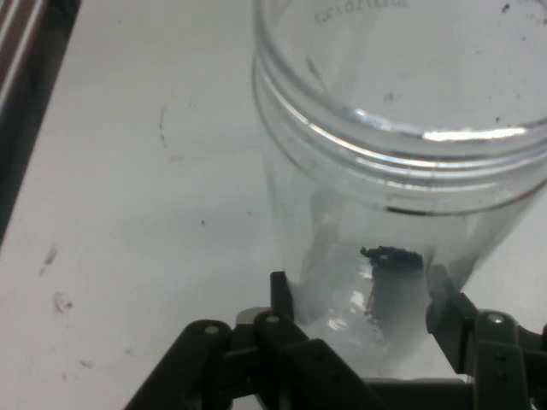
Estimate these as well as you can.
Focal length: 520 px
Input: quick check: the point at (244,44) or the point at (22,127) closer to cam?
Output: The point at (244,44)
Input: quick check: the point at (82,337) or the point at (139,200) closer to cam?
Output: The point at (82,337)
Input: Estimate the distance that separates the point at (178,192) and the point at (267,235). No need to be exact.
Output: 74 mm
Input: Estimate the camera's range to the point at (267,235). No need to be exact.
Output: 314 mm
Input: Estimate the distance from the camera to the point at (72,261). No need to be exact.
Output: 335 mm
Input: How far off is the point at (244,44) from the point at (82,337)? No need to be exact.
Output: 247 mm
